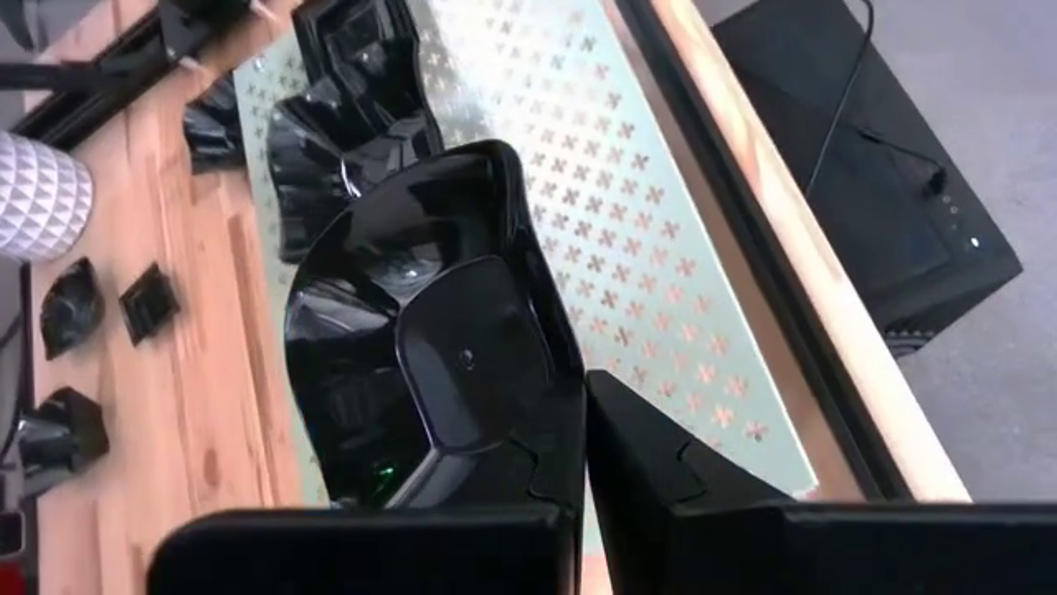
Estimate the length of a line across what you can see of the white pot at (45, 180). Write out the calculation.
Real size ≈ 12.5 cm
Edges: (46, 146), (46, 260)
Size in pixels = 260 - 146 = 114 px
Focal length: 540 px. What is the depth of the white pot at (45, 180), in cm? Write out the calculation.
Depth = focal length · real size / size in pixels = 540 · 12.5 / 114 = 59.2 cm
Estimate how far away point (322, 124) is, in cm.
26.1
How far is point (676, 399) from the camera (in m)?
0.20
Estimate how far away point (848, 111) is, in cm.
63.6
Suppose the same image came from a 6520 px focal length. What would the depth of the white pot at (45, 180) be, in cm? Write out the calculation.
Depth = focal length · real size / size in pixels = 6520 · 12.5 / 114 = 714.9 cm
